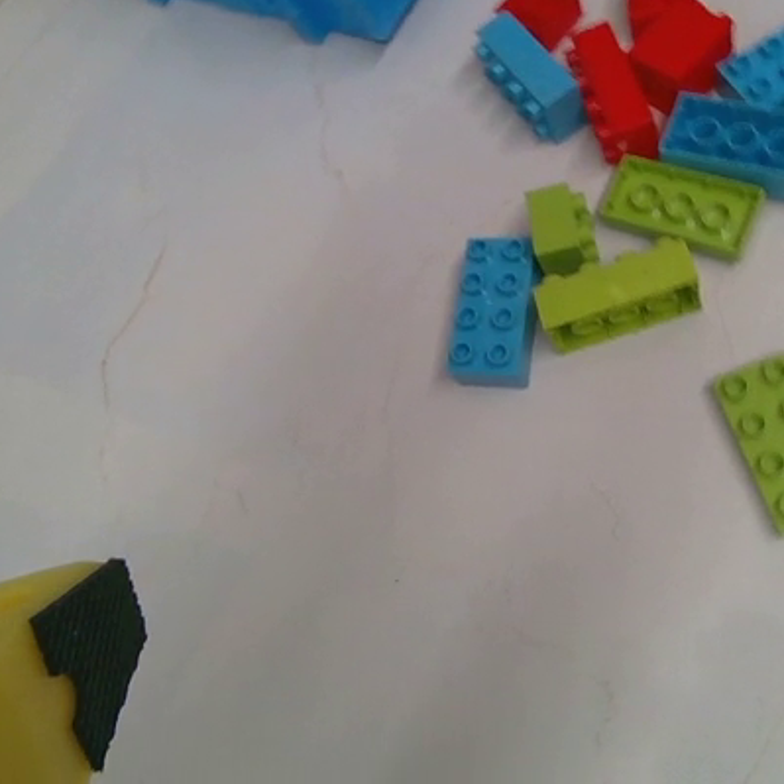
Q: Which way, left or right, should the small blue brick at [525, 71] be pushed, as seen from the camera, to bring it to the middle of the picture?
A: left
Q: Reading the photo left to right like a line of English text, do you come to the small blue brick at [525, 71] after or before the photo's centre?
A: after
